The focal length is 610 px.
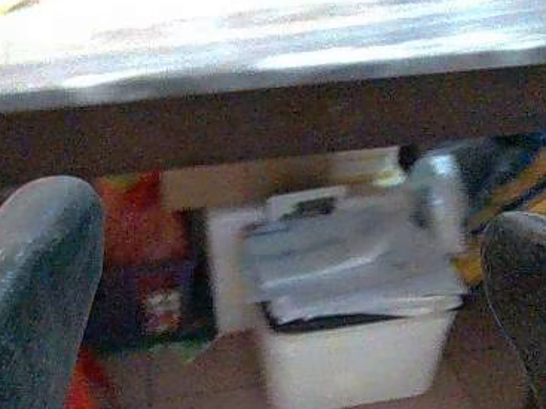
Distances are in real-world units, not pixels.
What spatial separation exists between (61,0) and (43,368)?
63.2 cm

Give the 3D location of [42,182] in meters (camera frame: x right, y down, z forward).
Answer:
(-0.035, -0.003, 0.091)

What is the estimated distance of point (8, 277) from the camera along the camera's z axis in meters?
0.068

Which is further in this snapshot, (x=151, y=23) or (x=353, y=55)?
(x=151, y=23)

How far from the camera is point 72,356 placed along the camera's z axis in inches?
3.46

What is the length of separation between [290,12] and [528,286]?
50.7 centimetres

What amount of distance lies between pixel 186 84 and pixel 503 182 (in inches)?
29.80

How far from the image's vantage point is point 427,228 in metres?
1.059

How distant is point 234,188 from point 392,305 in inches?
12.44

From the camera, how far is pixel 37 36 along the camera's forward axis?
517mm

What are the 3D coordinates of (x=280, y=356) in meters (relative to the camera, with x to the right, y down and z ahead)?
(0.011, 0.227, 0.923)

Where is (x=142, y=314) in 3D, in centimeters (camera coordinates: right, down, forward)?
(-24.0, 20.1, 112.0)

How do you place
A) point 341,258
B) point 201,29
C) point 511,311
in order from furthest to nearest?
point 341,258 → point 201,29 → point 511,311

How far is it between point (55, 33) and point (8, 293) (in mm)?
506

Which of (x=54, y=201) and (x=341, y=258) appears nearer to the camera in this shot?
(x=54, y=201)

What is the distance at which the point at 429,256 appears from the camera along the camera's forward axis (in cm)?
96.8

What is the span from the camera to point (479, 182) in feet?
3.600

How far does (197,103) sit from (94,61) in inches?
3.28

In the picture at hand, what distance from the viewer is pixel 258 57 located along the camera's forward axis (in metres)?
0.449

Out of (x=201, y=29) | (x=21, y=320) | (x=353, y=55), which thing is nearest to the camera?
(x=21, y=320)

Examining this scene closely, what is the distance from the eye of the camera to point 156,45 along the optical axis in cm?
48.1

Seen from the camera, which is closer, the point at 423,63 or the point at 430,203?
the point at 423,63

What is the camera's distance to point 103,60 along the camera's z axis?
45.5 cm
